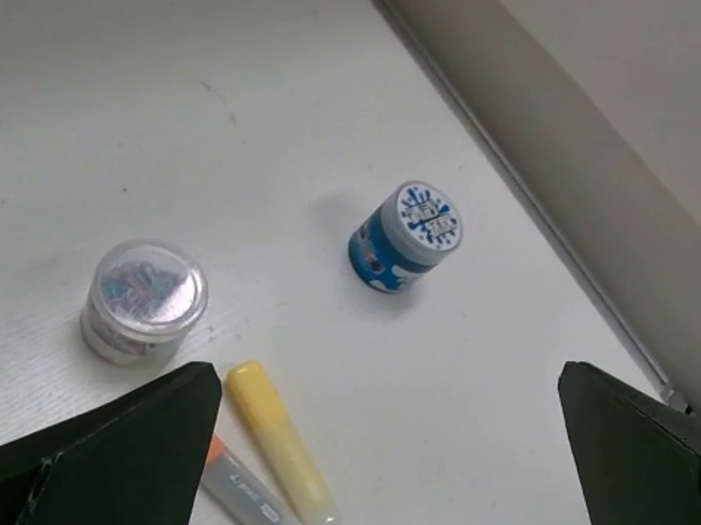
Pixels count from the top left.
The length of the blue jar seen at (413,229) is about 0.091 metres.
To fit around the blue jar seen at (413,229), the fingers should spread 0.059 metres.
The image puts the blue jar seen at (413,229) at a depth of 0.421 metres.
